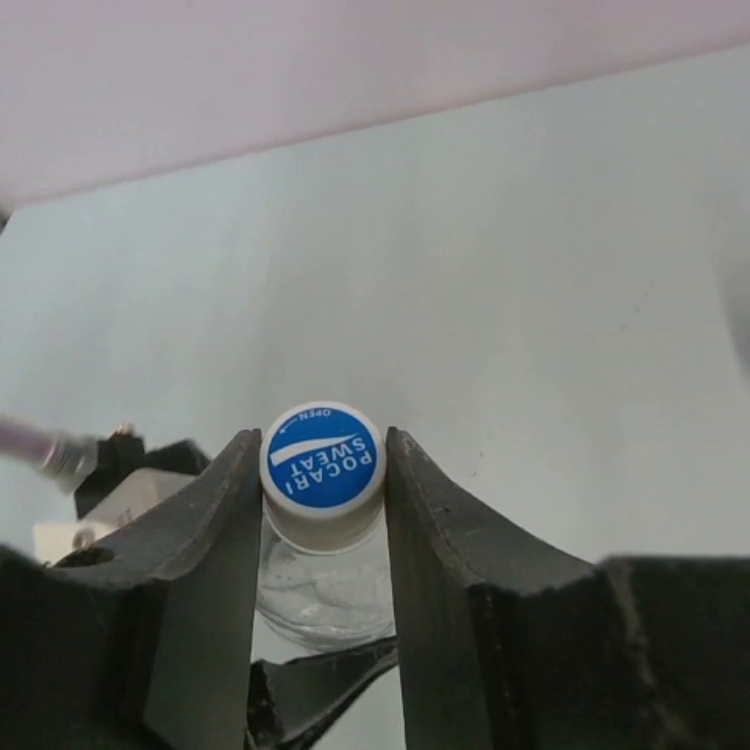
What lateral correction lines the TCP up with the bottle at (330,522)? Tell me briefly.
3 mm to the right.
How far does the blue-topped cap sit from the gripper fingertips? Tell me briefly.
18 mm in a straight line.
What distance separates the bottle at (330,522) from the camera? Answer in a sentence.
The bottle at (330,522) sits about 128 mm away.
